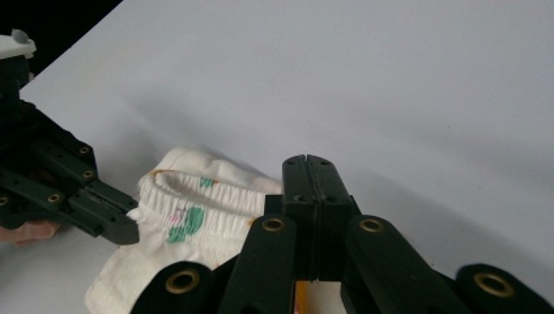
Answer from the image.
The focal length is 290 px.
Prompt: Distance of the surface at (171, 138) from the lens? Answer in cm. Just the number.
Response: 25.4

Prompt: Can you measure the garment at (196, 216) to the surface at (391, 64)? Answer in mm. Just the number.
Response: 170

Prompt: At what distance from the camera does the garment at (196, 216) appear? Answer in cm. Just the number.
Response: 15.7

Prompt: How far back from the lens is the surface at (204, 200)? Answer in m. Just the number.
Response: 0.165

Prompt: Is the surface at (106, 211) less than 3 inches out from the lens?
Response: No

